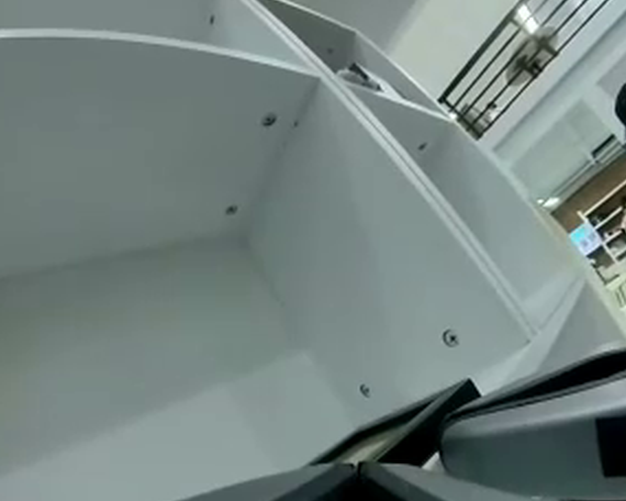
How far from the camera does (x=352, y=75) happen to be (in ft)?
1.173

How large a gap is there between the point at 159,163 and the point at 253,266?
18.5 centimetres

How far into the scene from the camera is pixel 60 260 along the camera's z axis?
0.319 m

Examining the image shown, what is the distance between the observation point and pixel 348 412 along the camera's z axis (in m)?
0.357

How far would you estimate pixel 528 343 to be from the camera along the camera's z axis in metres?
0.199

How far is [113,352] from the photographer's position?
0.970 feet

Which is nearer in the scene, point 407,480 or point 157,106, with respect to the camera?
point 407,480

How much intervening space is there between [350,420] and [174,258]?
288mm

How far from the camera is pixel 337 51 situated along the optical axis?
25.50 inches

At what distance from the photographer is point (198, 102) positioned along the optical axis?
28.0 centimetres

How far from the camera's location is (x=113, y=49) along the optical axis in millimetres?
206

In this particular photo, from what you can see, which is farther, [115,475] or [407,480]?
[115,475]

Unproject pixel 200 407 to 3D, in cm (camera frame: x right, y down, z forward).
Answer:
(-11.4, 15.1, 29.9)

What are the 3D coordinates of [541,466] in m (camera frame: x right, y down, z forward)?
(0.066, 0.061, 0.070)

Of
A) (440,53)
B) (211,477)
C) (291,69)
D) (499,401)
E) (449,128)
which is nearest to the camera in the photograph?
(499,401)

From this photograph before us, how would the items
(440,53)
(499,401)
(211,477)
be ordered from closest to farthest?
(499,401)
(211,477)
(440,53)

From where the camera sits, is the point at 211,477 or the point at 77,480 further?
the point at 211,477

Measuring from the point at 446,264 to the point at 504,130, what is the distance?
4215 millimetres

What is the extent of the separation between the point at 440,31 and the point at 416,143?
197.18 inches

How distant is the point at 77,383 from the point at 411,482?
0.313m

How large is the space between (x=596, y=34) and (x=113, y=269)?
14.910 feet

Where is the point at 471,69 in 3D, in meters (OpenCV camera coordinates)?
(2.006, -2.473, 3.941)

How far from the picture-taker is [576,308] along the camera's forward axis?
1.279ft
